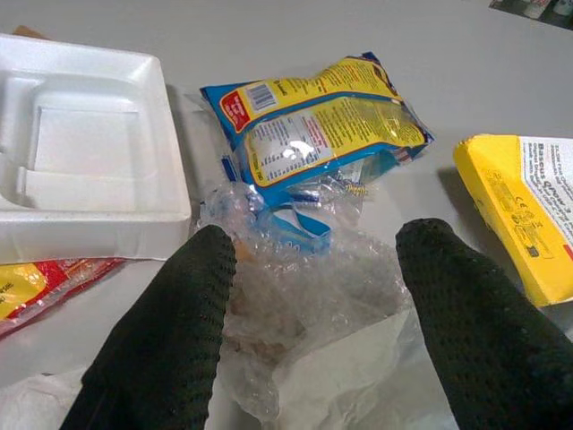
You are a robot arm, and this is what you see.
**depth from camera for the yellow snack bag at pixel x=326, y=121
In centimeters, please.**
approx. 20.9 centimeters

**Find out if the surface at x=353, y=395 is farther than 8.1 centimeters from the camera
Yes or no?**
yes

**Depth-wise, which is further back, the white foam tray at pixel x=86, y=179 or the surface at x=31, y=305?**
the white foam tray at pixel x=86, y=179

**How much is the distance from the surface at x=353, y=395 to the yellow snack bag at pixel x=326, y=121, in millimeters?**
approx. 146 millimeters

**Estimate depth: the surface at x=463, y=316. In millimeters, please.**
approx. 70 millimeters

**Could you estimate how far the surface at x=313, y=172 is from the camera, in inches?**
approx. 8.0 inches

